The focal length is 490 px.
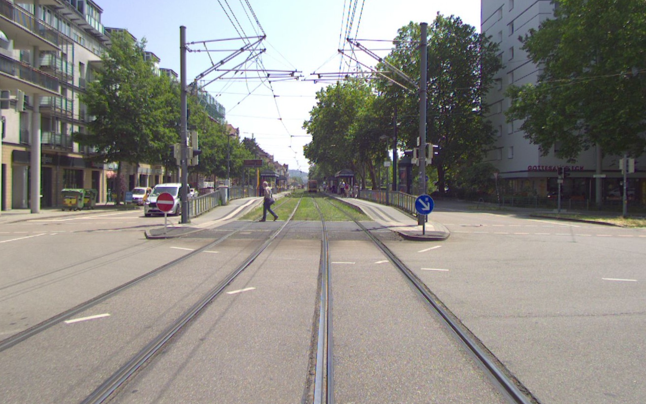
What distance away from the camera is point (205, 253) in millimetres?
10810

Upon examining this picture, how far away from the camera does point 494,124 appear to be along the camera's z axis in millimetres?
59346

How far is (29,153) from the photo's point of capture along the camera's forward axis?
27.4 m

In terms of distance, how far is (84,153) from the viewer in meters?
41.9

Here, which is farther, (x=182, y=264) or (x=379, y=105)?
(x=379, y=105)

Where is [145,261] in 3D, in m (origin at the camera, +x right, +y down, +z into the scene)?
(-3.58, 1.15, 9.57)

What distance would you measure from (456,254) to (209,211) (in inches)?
705

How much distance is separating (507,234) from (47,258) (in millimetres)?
13212

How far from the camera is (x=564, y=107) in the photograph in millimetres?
36359

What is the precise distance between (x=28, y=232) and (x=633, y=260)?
1758 cm

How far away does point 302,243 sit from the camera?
42.3 ft

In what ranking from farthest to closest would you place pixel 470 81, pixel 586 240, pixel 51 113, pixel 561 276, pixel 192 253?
pixel 470 81 > pixel 51 113 > pixel 586 240 > pixel 192 253 > pixel 561 276

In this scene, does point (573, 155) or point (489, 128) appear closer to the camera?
point (573, 155)

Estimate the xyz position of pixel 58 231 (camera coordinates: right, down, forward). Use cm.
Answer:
(-937, 101, 1658)

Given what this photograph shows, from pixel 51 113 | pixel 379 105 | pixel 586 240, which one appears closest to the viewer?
pixel 586 240

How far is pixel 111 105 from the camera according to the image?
36.7m

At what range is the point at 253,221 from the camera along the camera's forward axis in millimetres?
20462

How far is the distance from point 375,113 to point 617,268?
207 feet

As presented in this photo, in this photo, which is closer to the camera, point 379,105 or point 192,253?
point 192,253

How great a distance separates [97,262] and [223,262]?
2.56 metres

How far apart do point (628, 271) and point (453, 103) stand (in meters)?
51.7

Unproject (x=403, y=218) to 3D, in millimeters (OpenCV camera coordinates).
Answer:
(3618, 734, 22888)

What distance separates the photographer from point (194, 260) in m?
9.67
